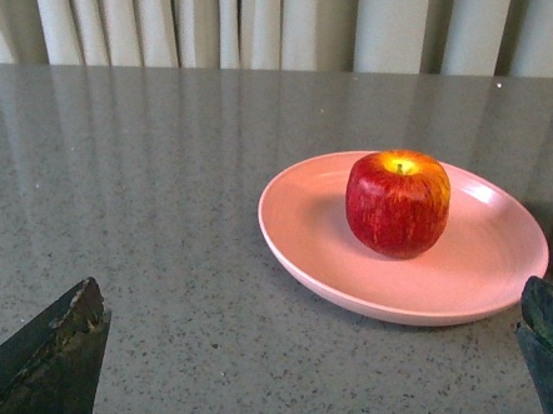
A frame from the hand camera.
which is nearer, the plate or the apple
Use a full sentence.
Between the plate and the apple, the lens is nearest to the apple.
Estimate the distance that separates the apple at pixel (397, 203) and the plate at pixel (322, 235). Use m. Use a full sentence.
The Euclidean distance from the apple to the plate measures 0.075 m.
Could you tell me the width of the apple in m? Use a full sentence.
The apple measures 0.066 m across.
